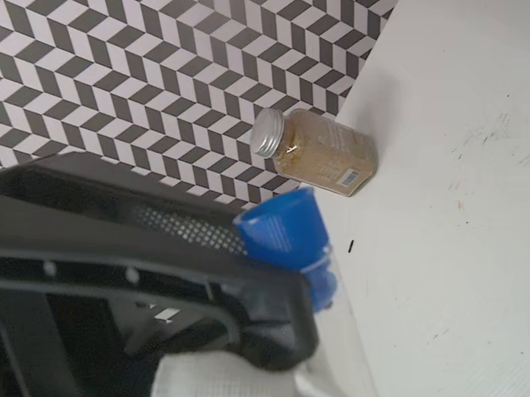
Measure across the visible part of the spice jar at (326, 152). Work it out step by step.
Physical size ≈ 11.8 cm
Edge pixels: (252, 127), (375, 170)
Apparent size = sqrt((375 - 252)^2 + (170 - 127)^2) = 130 px
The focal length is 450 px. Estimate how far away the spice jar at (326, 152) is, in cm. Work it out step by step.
Depth = focal length * physical size / apparent size = 450 * 11.8 / 130 = 40.8 cm
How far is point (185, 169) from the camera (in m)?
0.58
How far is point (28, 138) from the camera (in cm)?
52.1
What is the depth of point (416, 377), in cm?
31.8
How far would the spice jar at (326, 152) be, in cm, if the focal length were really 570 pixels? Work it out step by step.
Depth = focal length * physical size / apparent size = 570 * 11.8 / 130 = 51.7 cm
